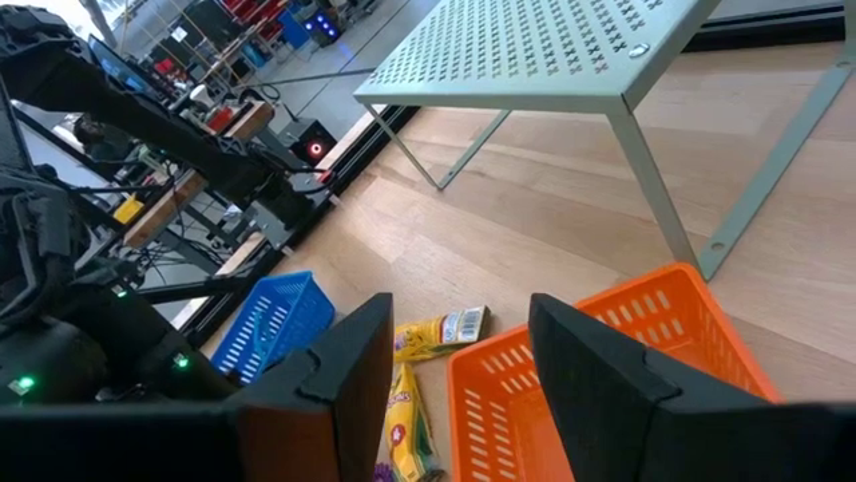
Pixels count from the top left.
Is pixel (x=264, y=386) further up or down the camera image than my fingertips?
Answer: Down.
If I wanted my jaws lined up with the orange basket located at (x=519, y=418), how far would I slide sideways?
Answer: 2.0 in to the right.
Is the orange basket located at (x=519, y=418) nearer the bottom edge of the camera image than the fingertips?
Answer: Yes.
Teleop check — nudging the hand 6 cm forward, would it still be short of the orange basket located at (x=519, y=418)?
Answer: yes
